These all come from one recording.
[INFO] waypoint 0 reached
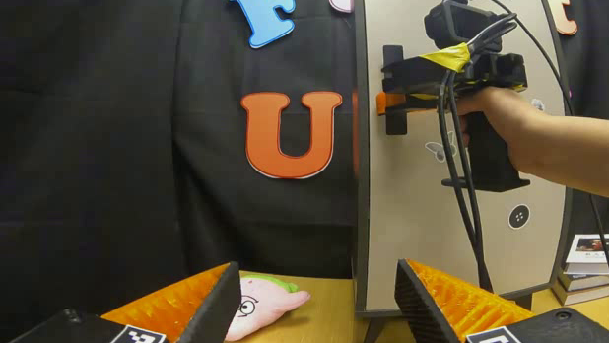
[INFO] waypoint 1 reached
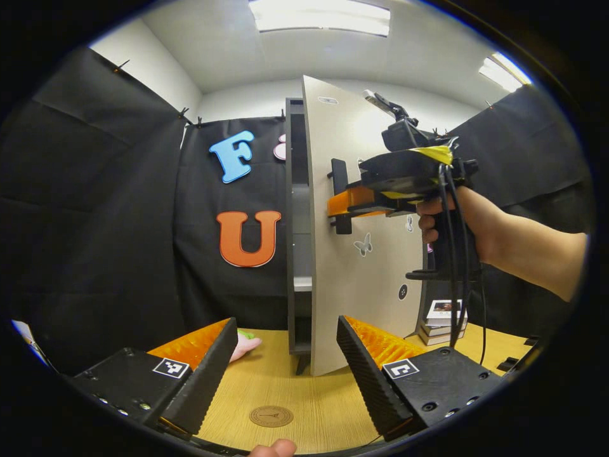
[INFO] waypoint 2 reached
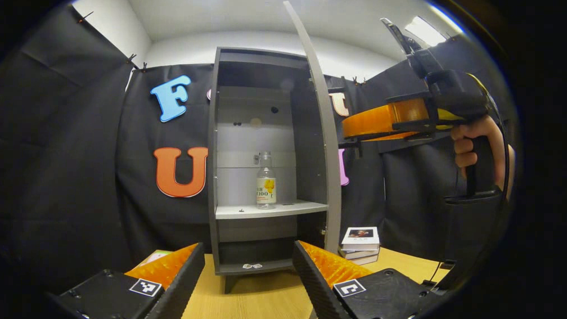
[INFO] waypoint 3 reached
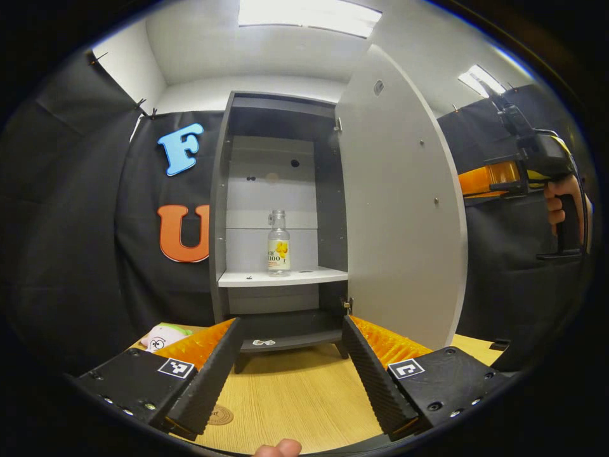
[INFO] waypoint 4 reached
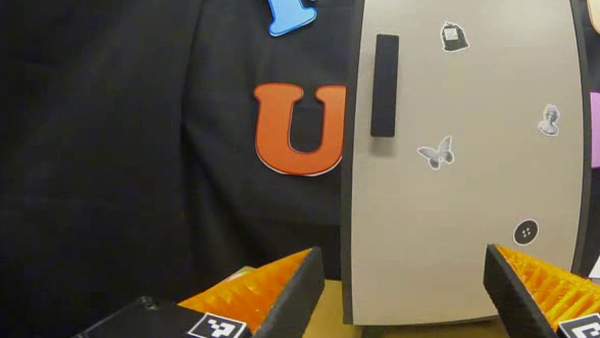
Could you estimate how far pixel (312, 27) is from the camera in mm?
948 mm
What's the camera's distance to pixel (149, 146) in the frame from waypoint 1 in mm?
684 mm
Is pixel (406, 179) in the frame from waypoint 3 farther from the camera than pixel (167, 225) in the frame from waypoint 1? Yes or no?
No
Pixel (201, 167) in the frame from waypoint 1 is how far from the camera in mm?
975 mm
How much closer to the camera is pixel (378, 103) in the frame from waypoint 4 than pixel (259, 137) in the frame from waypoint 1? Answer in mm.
619 mm
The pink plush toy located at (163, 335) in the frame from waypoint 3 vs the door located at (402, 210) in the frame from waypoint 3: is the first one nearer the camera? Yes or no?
No
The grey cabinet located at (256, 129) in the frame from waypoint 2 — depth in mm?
790 mm
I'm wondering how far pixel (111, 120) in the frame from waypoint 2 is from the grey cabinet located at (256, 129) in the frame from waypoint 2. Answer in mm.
811 mm
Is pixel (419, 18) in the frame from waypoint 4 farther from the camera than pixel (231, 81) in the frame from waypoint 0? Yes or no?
No
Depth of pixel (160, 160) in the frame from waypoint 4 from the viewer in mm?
952 mm
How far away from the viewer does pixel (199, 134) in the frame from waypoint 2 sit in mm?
905 mm
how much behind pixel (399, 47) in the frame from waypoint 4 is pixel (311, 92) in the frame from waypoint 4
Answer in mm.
528 mm
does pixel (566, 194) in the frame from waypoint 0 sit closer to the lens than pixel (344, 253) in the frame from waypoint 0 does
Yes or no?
Yes
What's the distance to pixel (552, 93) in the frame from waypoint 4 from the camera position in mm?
378 mm
